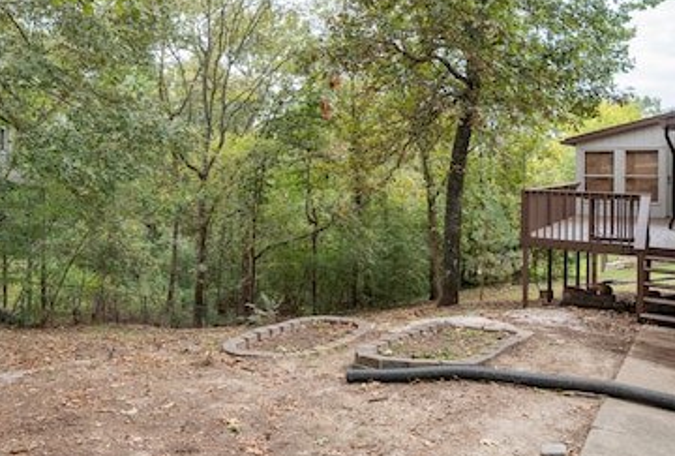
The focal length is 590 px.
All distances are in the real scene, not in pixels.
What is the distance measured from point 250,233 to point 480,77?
767 centimetres

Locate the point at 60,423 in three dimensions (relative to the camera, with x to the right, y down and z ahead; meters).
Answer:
(-2.09, 1.45, 4.48)

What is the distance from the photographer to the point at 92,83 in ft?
25.1

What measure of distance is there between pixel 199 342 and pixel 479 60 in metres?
5.88

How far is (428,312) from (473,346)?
500 cm

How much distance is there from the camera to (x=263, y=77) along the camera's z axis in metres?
15.5

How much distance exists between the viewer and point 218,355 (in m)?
7.05

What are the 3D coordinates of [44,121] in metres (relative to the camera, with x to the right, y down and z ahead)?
(-3.92, -1.43, 7.50)

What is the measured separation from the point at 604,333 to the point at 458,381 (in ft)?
11.9

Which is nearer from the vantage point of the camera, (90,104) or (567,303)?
(90,104)

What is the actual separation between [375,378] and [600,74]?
24.2 ft

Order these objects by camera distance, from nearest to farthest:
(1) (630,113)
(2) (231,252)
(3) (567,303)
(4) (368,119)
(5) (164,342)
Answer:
(5) (164,342) → (3) (567,303) → (4) (368,119) → (2) (231,252) → (1) (630,113)

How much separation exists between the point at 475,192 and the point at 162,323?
8.71m

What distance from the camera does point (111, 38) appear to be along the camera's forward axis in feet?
24.3

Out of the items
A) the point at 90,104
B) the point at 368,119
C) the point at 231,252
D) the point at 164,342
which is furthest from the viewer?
the point at 231,252

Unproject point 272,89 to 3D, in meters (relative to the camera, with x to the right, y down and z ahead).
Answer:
(-1.73, -3.70, 15.30)

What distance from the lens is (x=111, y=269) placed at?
1163cm

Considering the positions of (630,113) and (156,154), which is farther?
(630,113)

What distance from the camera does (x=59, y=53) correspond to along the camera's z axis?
295 inches

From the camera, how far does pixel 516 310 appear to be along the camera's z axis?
10.3 meters

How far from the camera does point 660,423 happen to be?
4366 millimetres

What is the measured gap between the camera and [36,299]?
36.9 feet

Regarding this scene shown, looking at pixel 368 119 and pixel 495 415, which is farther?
pixel 368 119
